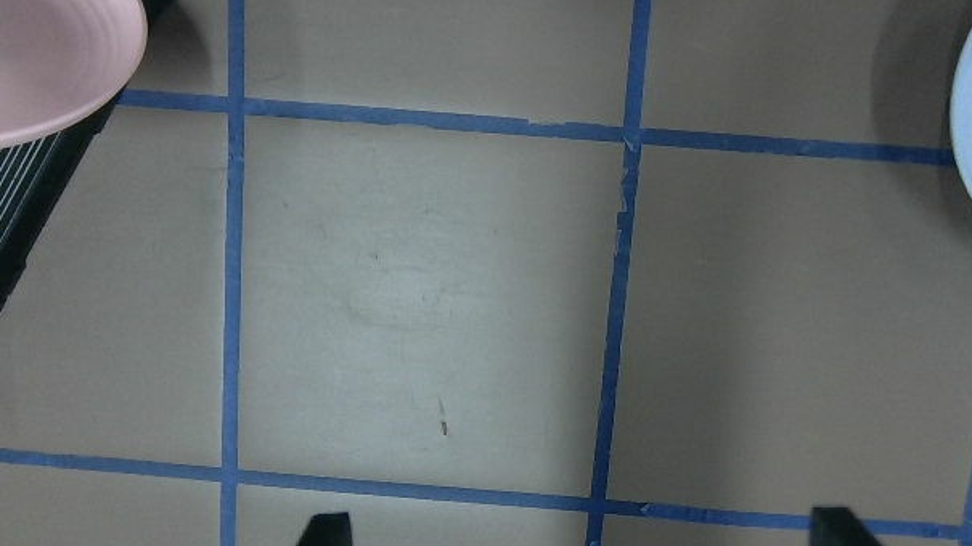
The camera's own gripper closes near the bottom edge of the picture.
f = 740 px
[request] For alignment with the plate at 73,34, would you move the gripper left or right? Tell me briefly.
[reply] Easy: left.
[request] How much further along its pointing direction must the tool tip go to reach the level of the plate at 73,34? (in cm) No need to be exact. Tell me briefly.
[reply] The plate at 73,34: 27 cm.
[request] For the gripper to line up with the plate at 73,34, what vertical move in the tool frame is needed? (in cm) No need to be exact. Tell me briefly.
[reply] Looks like 15 cm up.
